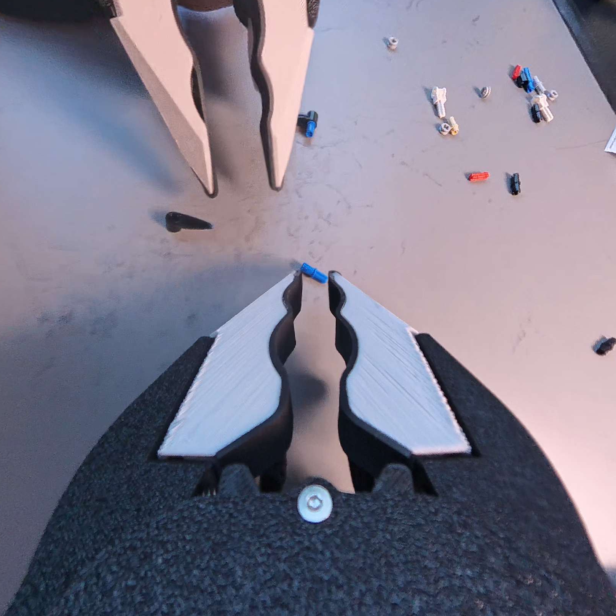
Input: Is pixel (211,217) or pixel (371,31) the nearer one?
Output: pixel (211,217)
Input: Camera-wise, pixel (426,572) or pixel (567,58), which is closer?
Output: pixel (426,572)
Input: Compute the depth of pixel (263,36) in camera coordinates. (Unit: millimeters)
Output: 121 mm
